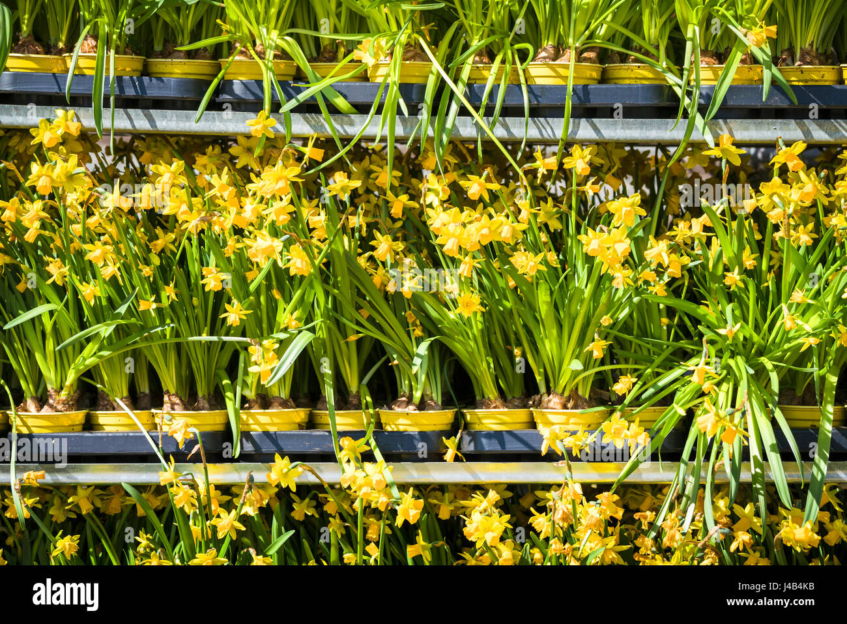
I'm curious how long the yellow plastic flower pot at pixel (562,72) is. A rough figure will do. Write numbers in words.
Ten centimetres
How far away from the viewer does the yellow plastic flower pot at pixel (562,72) sit? A rough figure will do. Write numbers in words.
One hundred sixteen centimetres
How far off is the black plastic tray at pixel (536,439) from whoever took this picture? A rough figure will do. Write numbers in words.
One hundred sixteen centimetres
Please compute the straight-line distance between the yellow plastic flower pot at pixel (562,72) and the black plastic tray at pixel (536,439). A rough figure will do. Write numbers in words.
Forty-seven centimetres
